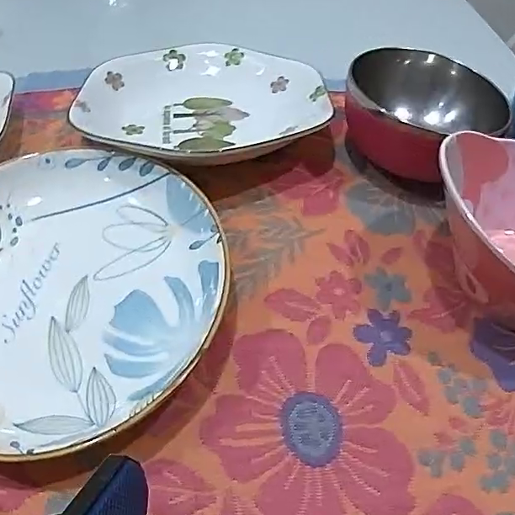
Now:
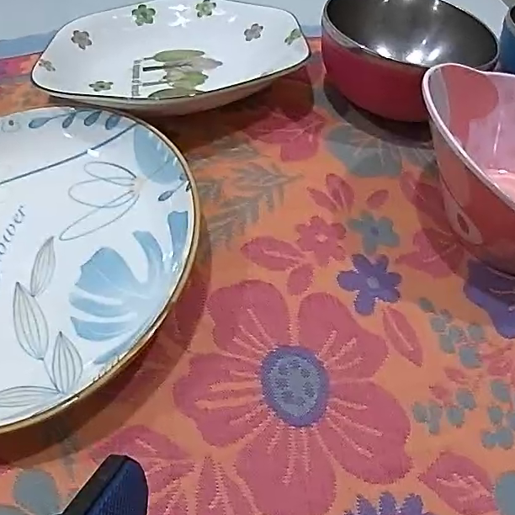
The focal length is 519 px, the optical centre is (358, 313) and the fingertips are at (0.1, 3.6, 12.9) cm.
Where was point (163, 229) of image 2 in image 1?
[194, 277]
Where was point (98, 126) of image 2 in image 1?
[133, 172]
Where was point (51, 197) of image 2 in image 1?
[86, 236]
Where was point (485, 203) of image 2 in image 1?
[491, 266]
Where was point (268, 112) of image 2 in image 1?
[292, 166]
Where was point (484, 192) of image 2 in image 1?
[490, 257]
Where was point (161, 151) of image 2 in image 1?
[193, 201]
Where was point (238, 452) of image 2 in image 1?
[258, 487]
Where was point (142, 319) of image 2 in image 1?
[174, 361]
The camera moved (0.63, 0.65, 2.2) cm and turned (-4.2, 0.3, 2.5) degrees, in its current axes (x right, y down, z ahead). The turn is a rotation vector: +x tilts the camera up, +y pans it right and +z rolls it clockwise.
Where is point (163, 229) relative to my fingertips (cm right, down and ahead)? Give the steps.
In image 1: (194, 277)
Lens distortion: too large to triangulate
Estimated depth ~ 23.8 cm
Right of the camera ~ -9.5 cm
Down from the camera ~ -4.1 cm
From the fingertips = (right, down, depth) - fingertips = (-9.5, -4.1, 23.8) - (0.1, 3.6, 12.9) = (-9.6, -7.7, 10.9) cm
Is that point where the fingertips would close? no
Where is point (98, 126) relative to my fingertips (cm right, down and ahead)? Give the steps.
In image 1: (133, 172)
Lens distortion: too large to triangulate
Estimated depth ~ 25.6 cm
Right of the camera ~ -14.8 cm
Down from the camera ~ -10.7 cm
From the fingertips = (right, down, depth) - fingertips = (-14.8, -10.7, 25.6) - (0.1, 3.6, 12.9) = (-14.9, -14.3, 12.7) cm
Is that point where the fingertips would close? no
